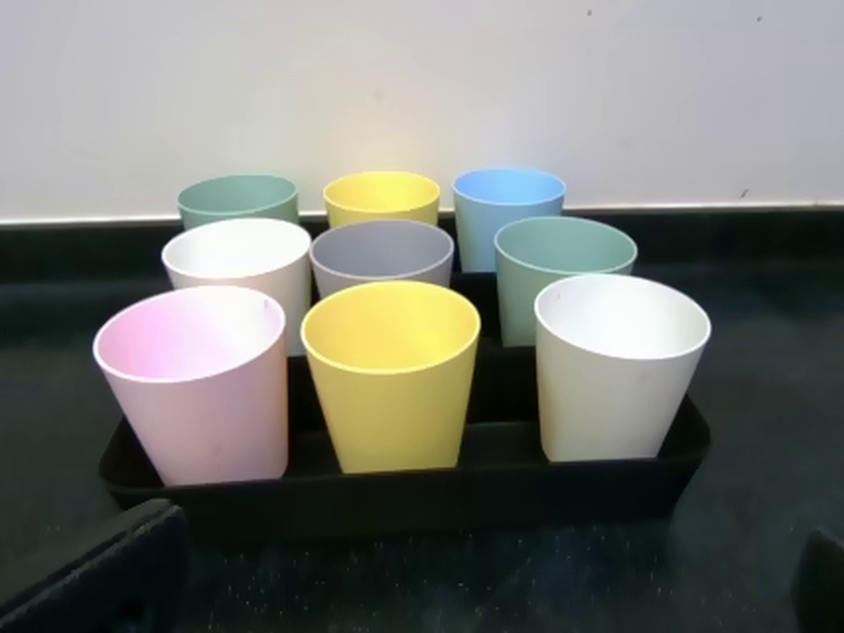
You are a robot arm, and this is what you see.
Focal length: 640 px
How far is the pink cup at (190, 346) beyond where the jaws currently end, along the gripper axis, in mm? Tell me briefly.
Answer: Looks like 183 millimetres.
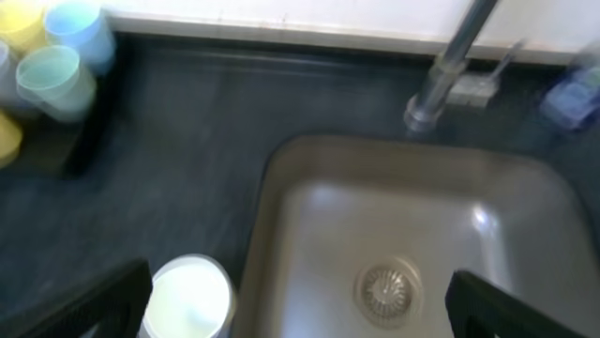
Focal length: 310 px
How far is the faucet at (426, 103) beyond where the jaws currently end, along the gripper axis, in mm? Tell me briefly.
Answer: Looks like 352 millimetres.
